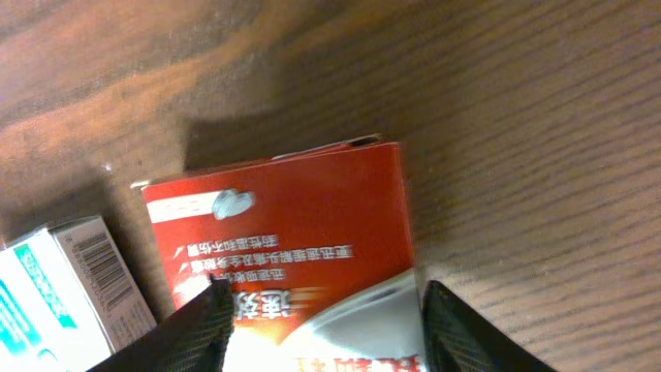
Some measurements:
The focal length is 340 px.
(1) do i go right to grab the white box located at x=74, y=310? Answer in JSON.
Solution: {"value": false}
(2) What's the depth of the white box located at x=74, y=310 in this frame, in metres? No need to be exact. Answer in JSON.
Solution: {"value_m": 0.11}
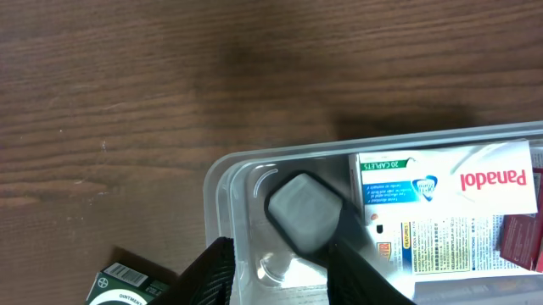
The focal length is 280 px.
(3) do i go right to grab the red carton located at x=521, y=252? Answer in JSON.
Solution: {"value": true}
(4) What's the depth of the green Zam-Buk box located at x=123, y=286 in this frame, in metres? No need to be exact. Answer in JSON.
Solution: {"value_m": 0.21}
